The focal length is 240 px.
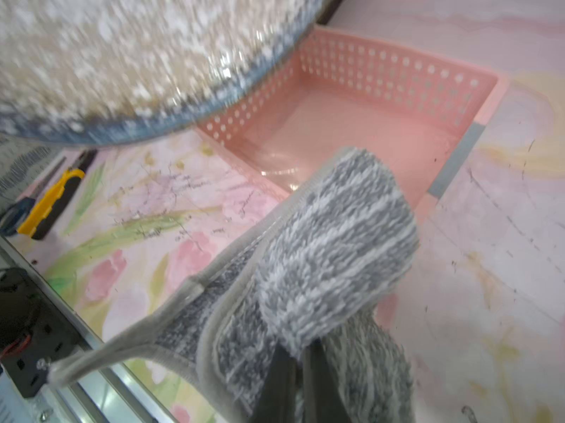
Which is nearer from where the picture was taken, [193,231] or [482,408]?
[482,408]

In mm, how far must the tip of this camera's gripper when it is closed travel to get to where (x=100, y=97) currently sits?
141

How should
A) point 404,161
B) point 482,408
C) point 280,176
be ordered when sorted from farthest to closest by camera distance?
1. point 280,176
2. point 404,161
3. point 482,408

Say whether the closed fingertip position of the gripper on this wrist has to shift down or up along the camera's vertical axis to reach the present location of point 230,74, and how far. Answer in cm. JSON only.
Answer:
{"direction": "up", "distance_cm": 11.1}

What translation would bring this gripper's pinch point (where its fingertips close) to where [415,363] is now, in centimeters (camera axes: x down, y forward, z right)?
(7.7, 11.1, 11.2)

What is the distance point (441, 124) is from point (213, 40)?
0.962 feet

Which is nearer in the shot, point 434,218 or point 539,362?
point 539,362

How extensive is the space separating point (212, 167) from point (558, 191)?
1.406 ft

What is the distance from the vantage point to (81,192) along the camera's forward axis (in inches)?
17.26

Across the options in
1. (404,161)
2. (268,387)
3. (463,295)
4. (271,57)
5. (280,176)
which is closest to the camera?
(268,387)

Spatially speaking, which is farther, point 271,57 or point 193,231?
point 193,231

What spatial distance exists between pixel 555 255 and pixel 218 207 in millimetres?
375

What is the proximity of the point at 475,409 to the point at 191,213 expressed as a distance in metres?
0.362

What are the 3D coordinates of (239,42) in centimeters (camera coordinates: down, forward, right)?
(-7.9, 11.9, -2.1)

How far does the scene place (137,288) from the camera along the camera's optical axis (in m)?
0.320

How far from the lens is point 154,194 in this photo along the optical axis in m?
0.389

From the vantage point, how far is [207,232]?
33.0 cm

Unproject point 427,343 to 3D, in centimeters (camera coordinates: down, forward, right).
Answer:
(11.2, 21.0, 13.3)

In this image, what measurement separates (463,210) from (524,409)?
0.161 metres

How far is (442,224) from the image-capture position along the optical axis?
248mm

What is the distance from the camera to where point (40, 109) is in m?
0.120

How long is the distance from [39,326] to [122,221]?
0.489ft

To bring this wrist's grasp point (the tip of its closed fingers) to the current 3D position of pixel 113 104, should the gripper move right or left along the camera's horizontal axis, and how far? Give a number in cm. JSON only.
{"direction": "left", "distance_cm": 8.7}

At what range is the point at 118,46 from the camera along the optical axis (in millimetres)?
126

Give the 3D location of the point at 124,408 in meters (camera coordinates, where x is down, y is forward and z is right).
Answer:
(0.191, 0.261, -0.164)

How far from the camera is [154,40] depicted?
0.410 ft

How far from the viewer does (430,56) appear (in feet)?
0.839
